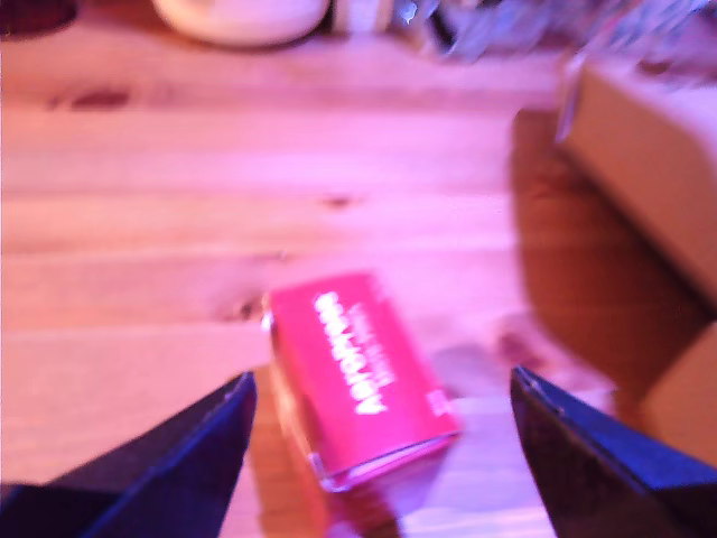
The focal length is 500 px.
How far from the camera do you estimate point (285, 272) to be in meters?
0.258

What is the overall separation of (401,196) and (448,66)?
18.1 centimetres

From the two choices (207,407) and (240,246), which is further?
(240,246)

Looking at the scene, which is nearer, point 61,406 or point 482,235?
point 61,406

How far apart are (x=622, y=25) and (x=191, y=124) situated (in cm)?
39.7

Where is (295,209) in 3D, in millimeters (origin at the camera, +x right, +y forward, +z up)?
(-39, 292, 37)

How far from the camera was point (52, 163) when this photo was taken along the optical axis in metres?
0.300

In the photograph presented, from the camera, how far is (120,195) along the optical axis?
0.287 m

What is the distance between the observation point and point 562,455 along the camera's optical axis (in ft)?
0.323

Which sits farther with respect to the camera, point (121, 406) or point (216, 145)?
point (216, 145)

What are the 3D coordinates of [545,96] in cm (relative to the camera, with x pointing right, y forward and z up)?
(14.5, 40.3, 14.0)

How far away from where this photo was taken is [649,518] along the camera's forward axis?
7.3 centimetres

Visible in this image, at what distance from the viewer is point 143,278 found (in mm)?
248

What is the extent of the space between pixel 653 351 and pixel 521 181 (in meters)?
0.132

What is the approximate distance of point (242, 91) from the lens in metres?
0.373

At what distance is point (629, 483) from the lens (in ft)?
0.255

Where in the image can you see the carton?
(359, 374)

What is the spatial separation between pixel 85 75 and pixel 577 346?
1.228 feet
